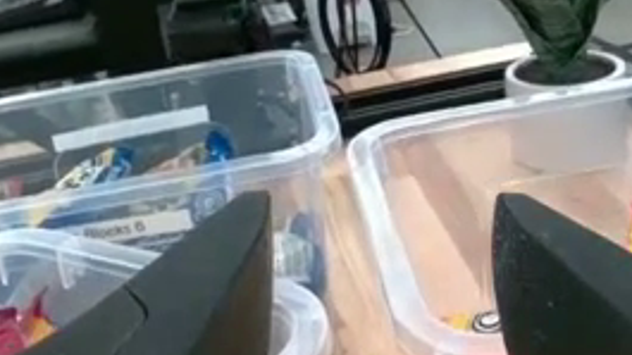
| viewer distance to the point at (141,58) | 42 in |
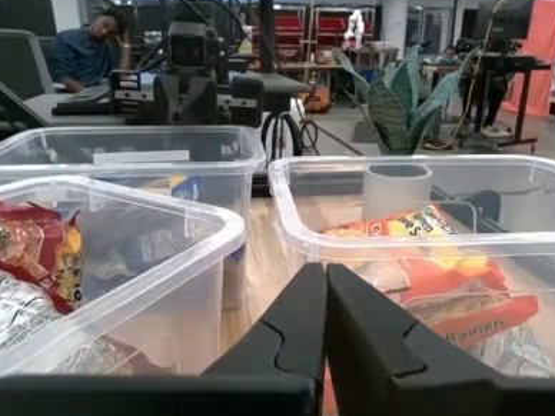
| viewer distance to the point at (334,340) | 3 in |
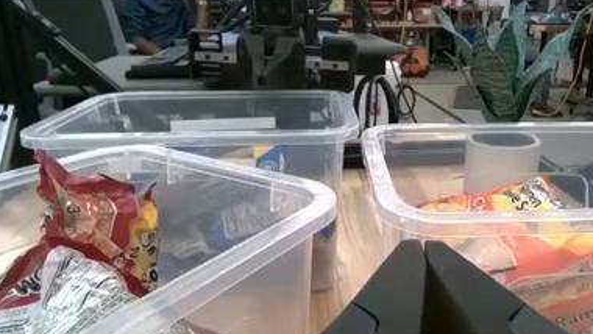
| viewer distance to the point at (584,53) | 174 in |
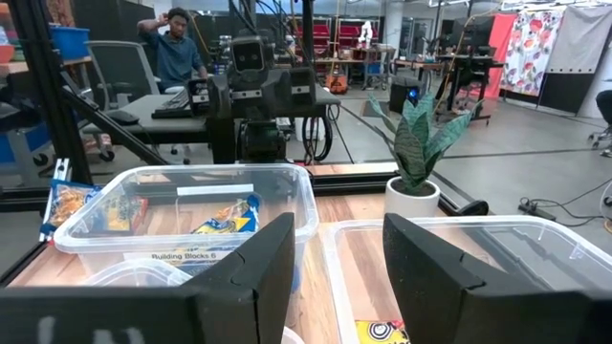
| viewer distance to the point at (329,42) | 196 in |
